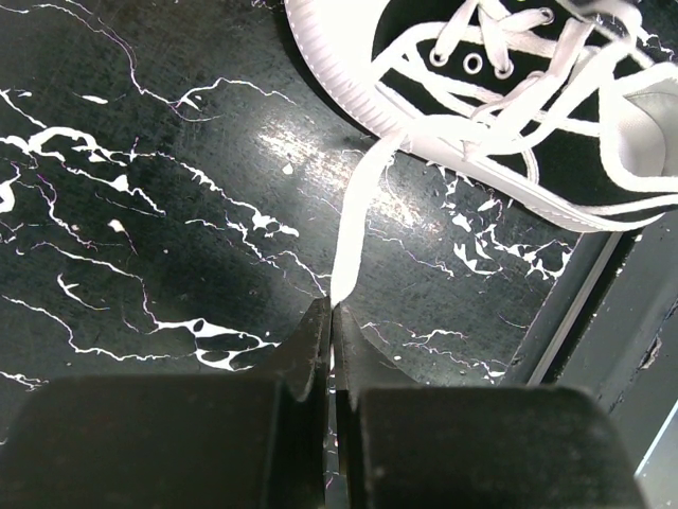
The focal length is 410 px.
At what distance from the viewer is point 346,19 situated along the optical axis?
17.6 centimetres

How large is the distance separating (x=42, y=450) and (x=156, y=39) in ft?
0.688

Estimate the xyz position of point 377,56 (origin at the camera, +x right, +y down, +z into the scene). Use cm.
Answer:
(1.6, -8.9, 18.3)

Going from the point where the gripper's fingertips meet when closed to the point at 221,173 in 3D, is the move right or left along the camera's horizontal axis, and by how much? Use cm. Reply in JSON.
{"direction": "left", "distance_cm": 5.9}

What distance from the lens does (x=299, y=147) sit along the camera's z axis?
0.220 meters

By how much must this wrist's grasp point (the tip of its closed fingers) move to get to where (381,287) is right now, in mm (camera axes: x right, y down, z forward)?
(27, -2, 99)

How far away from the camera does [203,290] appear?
8.67 inches

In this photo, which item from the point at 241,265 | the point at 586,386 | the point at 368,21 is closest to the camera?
the point at 368,21

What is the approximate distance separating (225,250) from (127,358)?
3.02 inches

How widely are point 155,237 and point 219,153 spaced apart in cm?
5.4

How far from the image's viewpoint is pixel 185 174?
20.7 centimetres

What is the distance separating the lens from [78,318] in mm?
206

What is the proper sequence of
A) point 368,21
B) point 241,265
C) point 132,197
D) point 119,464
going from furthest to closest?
point 241,265, point 132,197, point 368,21, point 119,464

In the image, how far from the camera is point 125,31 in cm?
18.9

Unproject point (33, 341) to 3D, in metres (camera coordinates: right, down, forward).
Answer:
(-0.152, 0.042, 0.203)

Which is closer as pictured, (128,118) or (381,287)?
(128,118)

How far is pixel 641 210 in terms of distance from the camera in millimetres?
219

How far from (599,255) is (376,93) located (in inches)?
8.36

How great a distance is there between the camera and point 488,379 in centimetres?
28.3

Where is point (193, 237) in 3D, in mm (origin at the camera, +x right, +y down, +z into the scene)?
(-76, -11, 214)

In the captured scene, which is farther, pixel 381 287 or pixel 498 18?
pixel 381 287

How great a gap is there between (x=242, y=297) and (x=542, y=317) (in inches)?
8.09

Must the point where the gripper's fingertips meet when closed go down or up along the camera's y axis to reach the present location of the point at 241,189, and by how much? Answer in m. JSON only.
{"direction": "up", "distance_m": 0.055}

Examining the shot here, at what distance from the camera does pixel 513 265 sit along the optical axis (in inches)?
10.65

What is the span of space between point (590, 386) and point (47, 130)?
14.86 inches

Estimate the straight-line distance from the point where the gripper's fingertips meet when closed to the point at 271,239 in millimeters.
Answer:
89
